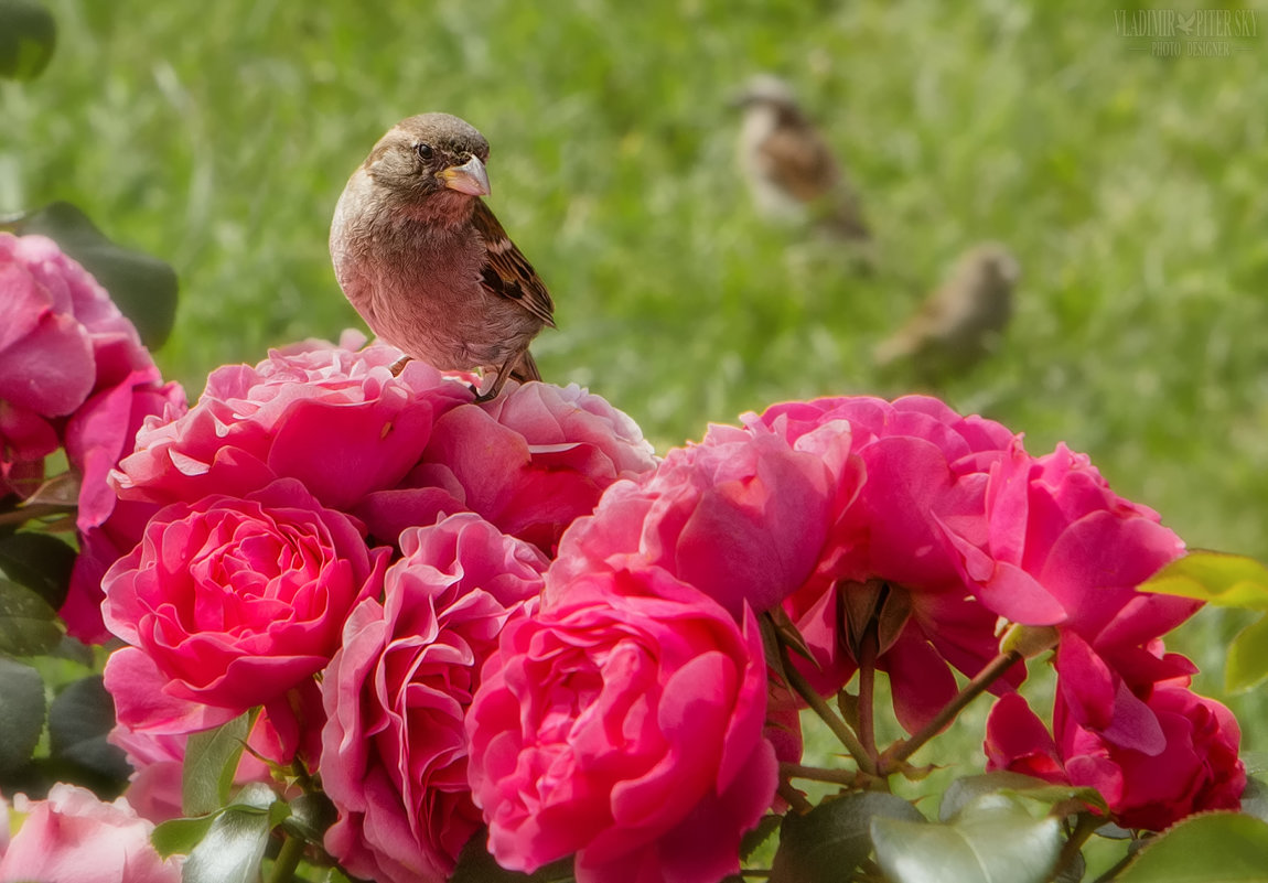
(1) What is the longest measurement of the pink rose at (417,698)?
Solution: 11.1cm.
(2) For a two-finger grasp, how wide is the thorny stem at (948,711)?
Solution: 0.4cm.
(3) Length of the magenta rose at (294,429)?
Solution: 11.3cm.
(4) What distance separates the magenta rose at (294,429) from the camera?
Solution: 76.3cm.
